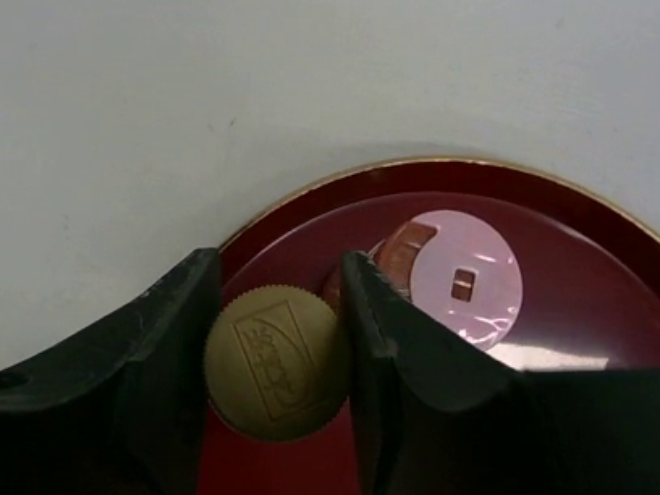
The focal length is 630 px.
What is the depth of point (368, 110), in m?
0.334
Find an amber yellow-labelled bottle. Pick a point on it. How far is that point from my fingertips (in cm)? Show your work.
Where the fingertips would meet: pixel (278, 265), depth: about 14.9 cm
Amber yellow-labelled bottle: pixel (274, 368), depth: about 11.0 cm
Ahead = object depth - fingertip depth = 11.0 - 14.9 = -3.9 cm
Right of the fingertips: about 0.0 cm
Down from the fingertips: about 1.4 cm
Total distance = sqrt(ahead^2 + right^2 + down^2) = sqrt((-3.9)^2 + 0.0^2 + 1.4^2) = 4.1 cm
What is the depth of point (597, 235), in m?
0.314
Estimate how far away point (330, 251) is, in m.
0.306
